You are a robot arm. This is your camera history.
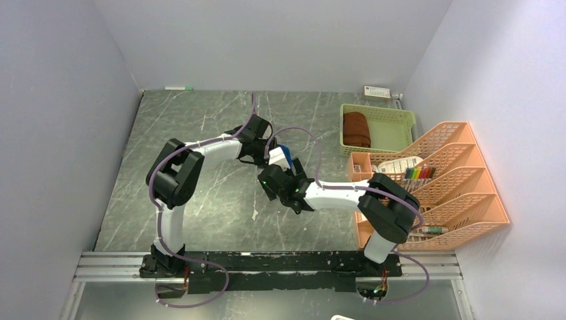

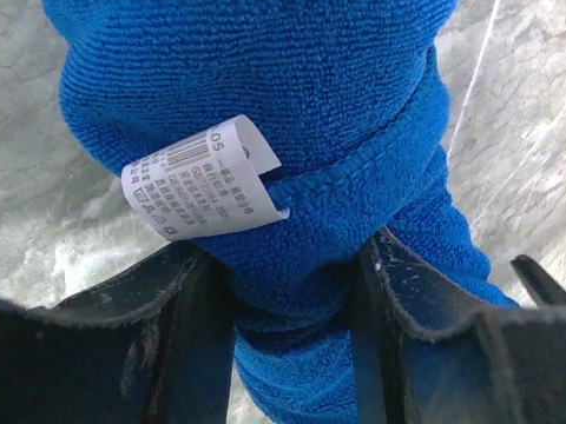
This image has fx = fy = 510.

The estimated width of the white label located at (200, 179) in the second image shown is 29 mm.
